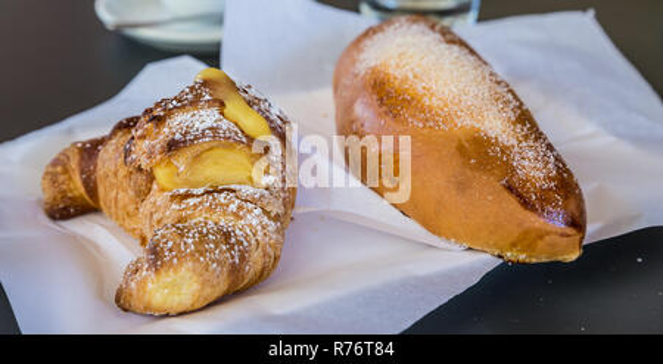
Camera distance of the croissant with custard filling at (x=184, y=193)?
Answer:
Roughly 0.448 meters
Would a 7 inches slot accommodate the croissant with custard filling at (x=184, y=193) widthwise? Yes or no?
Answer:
Yes
